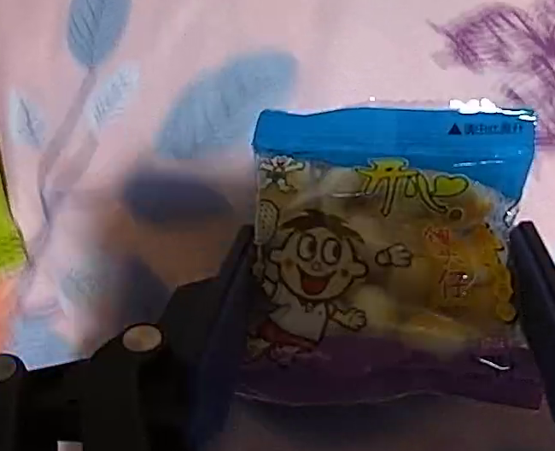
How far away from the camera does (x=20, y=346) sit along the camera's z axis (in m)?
0.14

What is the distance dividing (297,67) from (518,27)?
67 mm

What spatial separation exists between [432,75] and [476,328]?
0.241ft

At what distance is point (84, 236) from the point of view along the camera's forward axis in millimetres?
147

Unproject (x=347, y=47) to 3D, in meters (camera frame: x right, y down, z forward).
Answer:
(0.020, -0.051, 0.145)

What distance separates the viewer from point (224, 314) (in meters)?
0.09

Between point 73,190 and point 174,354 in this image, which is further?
point 73,190

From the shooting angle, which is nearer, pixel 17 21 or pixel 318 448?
pixel 318 448

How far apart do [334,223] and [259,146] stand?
0.03 m

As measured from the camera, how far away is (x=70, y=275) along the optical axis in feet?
0.48

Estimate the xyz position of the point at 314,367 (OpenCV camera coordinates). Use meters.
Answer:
(0.007, 0.029, 0.105)

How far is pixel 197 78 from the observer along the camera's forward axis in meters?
0.15

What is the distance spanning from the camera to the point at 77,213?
0.15 m

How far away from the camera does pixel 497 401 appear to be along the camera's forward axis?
0.333ft

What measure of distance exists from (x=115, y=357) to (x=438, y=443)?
0.253ft

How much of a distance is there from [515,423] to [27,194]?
151mm

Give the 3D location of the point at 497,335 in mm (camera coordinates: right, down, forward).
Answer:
(43, 24, 99)

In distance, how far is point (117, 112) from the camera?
0.15 meters

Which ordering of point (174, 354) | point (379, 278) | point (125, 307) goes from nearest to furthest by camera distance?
point (174, 354)
point (379, 278)
point (125, 307)

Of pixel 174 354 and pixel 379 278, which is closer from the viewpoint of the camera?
pixel 174 354

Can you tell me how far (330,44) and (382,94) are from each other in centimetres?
2.3

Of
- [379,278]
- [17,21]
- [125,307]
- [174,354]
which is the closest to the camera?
[174,354]

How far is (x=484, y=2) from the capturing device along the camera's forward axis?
139 millimetres
